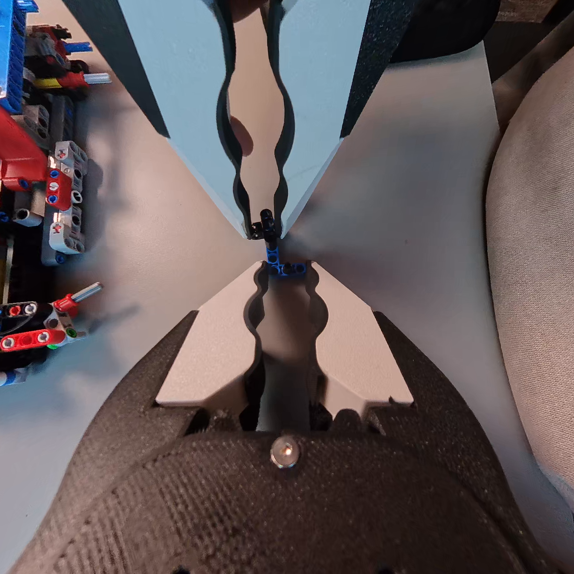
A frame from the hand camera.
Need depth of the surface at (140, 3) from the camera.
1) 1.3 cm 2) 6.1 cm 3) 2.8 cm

2

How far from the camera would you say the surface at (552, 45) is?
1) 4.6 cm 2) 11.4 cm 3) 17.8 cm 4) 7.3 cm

3

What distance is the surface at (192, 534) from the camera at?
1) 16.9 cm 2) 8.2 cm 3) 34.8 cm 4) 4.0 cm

4

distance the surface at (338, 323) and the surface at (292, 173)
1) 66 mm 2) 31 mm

1

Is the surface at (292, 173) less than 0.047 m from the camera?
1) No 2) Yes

1

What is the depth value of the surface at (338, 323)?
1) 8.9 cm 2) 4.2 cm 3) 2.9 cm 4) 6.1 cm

1

